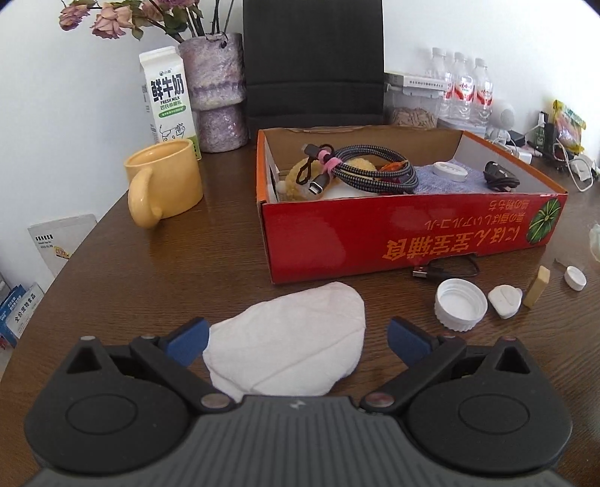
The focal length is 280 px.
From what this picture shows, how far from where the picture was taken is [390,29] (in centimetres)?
45.1

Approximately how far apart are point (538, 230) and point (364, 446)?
30.7 cm

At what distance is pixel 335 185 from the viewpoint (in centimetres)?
24.0

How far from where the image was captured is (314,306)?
0.186m

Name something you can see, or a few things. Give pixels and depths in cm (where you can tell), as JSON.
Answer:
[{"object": "red cardboard box", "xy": [394, 232], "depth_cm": 19.4}, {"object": "black USB cable", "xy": [434, 273]}, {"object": "beige eraser", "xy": [537, 287], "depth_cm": 16.4}, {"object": "white bottle cap", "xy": [460, 304], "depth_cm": 17.5}, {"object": "yellow mug", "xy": [165, 184], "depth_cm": 29.5}, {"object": "folded white cloth", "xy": [293, 345], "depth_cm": 16.3}]

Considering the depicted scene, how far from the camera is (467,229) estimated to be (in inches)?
7.95

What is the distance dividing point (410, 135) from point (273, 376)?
382 mm

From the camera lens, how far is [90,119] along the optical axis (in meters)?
0.530

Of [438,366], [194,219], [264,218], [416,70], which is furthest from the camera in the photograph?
[416,70]

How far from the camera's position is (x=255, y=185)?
1.235 ft

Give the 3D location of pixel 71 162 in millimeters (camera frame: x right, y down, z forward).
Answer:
(-667, -260, 590)

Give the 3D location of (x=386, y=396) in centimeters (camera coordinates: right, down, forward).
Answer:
(2.2, 3.6, 6.1)

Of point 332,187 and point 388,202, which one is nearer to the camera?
point 388,202

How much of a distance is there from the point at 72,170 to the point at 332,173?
2.655 feet

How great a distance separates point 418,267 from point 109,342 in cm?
25.9

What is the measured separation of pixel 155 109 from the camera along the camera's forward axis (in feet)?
1.288

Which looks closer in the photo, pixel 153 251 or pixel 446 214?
pixel 446 214

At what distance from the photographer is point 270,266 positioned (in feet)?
0.668
